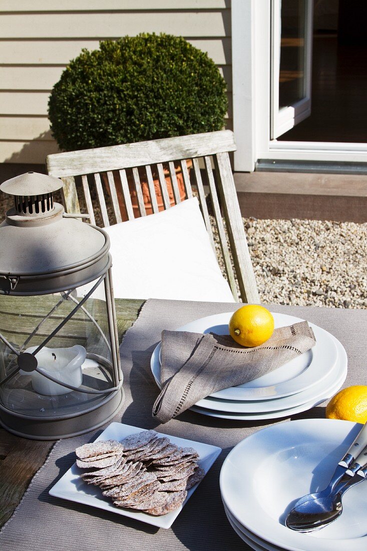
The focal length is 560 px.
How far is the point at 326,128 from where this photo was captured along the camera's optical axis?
5.26 m

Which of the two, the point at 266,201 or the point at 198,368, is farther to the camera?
the point at 266,201

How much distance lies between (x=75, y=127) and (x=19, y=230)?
2705mm

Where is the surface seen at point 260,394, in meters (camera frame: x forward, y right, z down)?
(0.95, 0.13, 0.20)

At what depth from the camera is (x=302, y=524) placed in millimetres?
693

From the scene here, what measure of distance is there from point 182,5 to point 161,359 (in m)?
3.25

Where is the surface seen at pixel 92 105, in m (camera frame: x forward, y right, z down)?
(3.25, -0.53, -0.99)

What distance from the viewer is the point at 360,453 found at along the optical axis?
757mm

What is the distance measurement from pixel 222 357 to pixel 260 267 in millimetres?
2338

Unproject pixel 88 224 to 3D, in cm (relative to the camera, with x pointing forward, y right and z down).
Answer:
(93, -16, -8)

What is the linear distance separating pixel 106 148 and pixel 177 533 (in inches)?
52.4

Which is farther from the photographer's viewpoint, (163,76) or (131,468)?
(163,76)

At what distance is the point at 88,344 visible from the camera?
98 cm

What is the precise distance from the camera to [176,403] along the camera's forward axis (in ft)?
2.98

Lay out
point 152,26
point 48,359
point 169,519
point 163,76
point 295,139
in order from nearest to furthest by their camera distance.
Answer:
point 169,519
point 48,359
point 163,76
point 152,26
point 295,139

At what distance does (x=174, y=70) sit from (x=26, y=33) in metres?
1.47

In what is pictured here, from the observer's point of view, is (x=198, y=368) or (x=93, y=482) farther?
(x=198, y=368)

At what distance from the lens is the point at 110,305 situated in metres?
0.95

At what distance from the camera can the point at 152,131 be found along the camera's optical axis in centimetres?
322

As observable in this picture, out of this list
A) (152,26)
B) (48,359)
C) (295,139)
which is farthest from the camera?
(295,139)

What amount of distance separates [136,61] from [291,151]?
119 centimetres

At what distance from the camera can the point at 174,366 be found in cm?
102

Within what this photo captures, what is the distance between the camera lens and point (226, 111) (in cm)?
357
